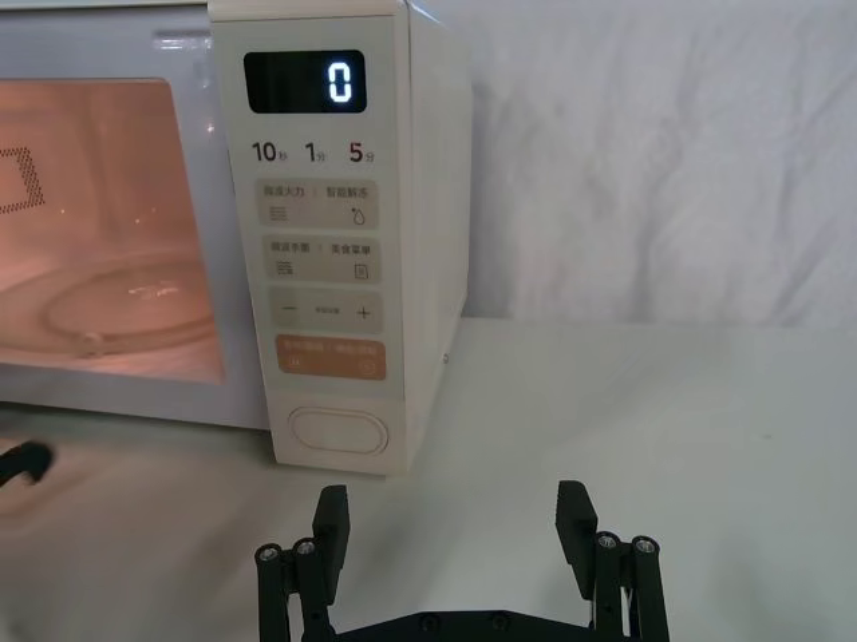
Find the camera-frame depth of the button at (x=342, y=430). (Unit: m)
0.29 m.
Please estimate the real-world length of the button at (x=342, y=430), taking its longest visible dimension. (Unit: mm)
56 mm.
